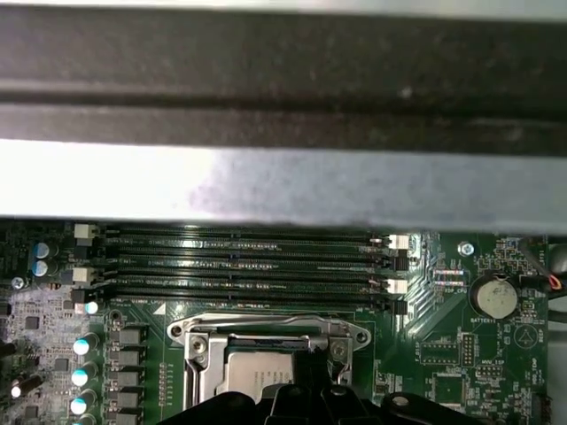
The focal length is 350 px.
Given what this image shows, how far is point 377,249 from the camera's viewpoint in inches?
6.88

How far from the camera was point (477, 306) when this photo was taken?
17.4 cm

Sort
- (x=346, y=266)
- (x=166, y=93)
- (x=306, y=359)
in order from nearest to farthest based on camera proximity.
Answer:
(x=166, y=93) → (x=306, y=359) → (x=346, y=266)

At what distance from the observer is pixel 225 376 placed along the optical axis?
0.172 metres

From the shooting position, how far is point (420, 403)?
3.65 inches

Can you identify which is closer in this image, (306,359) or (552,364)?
(306,359)

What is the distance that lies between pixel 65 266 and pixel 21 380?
58mm

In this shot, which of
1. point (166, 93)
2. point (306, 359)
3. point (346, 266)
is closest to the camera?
point (166, 93)

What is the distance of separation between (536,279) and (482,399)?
0.067 meters

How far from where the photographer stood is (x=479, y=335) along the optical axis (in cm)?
17.8

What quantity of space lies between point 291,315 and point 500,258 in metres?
0.112

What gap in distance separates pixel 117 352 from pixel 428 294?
0.528 ft

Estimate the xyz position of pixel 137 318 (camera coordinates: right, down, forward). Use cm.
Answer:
(-7.4, 5.1, 17.8)

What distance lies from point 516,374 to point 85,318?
22.3cm

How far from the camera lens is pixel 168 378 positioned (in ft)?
0.582

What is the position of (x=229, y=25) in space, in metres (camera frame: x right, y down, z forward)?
(-0.004, -0.016, 0.029)

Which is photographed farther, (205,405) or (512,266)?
(512,266)

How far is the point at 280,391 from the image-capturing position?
0.100 m

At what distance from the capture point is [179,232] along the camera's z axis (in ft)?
0.585

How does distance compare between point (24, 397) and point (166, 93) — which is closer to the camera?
point (166, 93)

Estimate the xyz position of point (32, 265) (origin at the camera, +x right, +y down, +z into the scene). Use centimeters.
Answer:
(-12.3, 2.3, 17.1)

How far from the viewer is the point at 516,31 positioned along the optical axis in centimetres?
2.9

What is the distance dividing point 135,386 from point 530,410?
0.201 m
